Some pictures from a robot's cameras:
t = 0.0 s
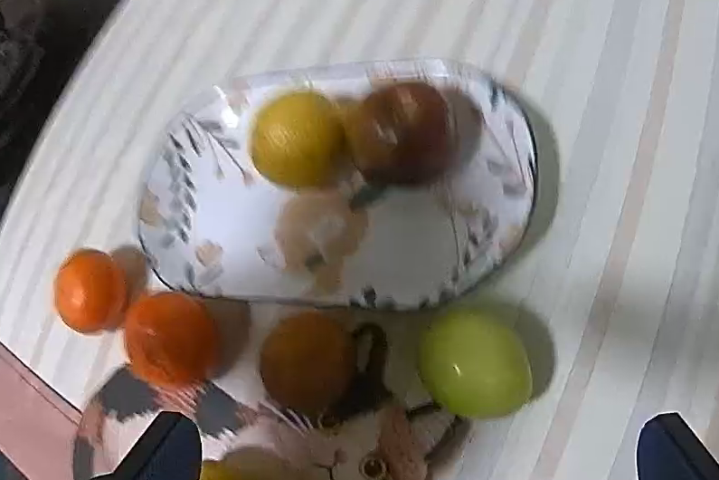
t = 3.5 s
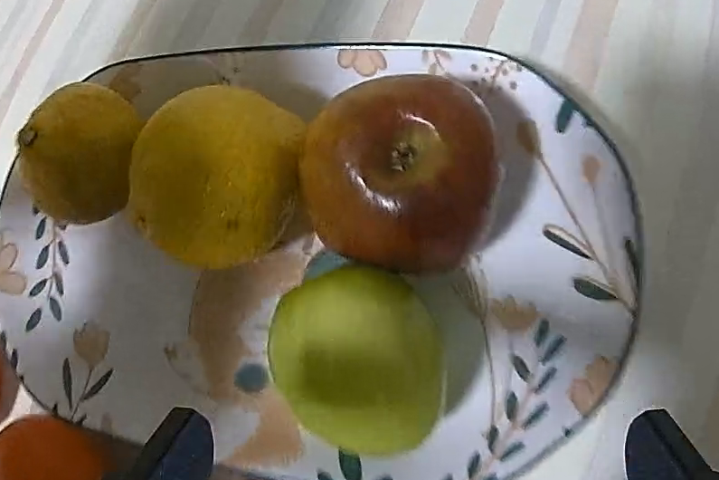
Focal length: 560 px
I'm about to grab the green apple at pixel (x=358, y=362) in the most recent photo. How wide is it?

5.1 centimeters

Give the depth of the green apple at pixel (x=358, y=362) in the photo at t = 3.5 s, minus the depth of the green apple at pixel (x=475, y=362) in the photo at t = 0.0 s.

-11.2 centimeters

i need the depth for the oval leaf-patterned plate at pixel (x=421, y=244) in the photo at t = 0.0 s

33.0 centimeters

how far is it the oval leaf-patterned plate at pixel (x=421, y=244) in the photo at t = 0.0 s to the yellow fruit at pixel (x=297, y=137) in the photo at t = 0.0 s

9.6 centimeters

